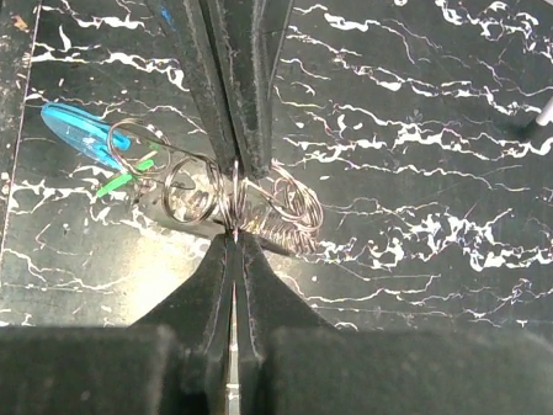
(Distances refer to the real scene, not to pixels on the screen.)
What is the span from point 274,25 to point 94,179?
31.7 centimetres

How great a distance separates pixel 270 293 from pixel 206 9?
6.6 cm

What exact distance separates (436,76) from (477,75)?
0.060m

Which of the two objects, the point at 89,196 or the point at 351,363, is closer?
the point at 351,363

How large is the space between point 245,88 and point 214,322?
0.060 m

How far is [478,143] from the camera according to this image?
1.908 ft

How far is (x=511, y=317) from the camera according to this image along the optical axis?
596 mm

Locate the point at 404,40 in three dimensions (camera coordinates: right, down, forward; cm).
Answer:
(14.4, -18.9, 54.4)

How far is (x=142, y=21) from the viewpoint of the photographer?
16.94 inches

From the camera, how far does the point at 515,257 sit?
0.600 metres

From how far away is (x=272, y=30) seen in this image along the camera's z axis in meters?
0.142

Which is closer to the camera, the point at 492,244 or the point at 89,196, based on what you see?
the point at 89,196

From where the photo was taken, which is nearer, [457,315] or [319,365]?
[319,365]

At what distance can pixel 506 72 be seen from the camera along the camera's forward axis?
0.602 metres

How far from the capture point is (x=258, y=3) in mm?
107

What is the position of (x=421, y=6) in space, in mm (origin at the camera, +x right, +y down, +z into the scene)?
(167, -231, 553)

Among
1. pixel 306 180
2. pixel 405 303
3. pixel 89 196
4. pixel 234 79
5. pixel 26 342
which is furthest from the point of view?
pixel 405 303

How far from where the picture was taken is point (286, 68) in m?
0.487

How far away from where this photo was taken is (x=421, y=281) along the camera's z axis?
54.7cm

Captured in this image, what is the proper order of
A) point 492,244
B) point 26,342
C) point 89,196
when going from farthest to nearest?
point 492,244, point 89,196, point 26,342

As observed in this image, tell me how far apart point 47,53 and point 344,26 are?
0.988 ft

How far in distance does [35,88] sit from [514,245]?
0.552 meters

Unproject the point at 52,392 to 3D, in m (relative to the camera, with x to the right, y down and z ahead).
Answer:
(-0.014, 0.012, 0.030)
